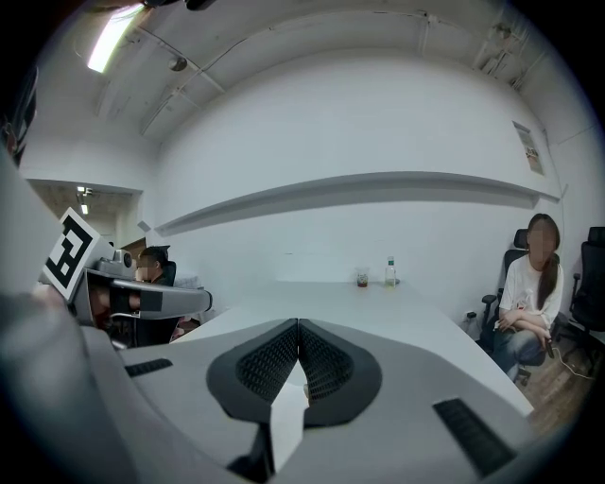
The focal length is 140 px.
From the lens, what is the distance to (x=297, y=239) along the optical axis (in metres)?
1.098

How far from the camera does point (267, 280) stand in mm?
1201

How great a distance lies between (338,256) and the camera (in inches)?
39.62

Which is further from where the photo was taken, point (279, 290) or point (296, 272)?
point (296, 272)

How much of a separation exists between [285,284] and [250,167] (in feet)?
3.182

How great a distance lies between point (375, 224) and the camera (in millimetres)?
915

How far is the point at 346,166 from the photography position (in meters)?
0.821

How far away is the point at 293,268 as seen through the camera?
1.121m

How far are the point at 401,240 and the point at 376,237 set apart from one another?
176 millimetres

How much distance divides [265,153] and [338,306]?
3.835ft

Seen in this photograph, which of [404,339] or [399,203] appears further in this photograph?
[399,203]

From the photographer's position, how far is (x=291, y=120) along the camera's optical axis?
2.960 ft

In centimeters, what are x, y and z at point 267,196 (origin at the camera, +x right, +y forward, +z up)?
(-25.5, 112.8, 43.7)

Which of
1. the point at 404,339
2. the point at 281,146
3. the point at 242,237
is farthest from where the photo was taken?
the point at 242,237

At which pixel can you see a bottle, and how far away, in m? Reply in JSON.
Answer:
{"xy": [389, 273], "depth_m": 0.779}

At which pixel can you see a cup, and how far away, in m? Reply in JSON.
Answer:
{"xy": [361, 279], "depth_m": 0.861}

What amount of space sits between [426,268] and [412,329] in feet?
2.257

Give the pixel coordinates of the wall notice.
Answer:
(531, 146)

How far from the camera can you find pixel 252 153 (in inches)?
40.05

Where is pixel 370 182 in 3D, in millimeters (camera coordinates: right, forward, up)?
(507, 905, 471)
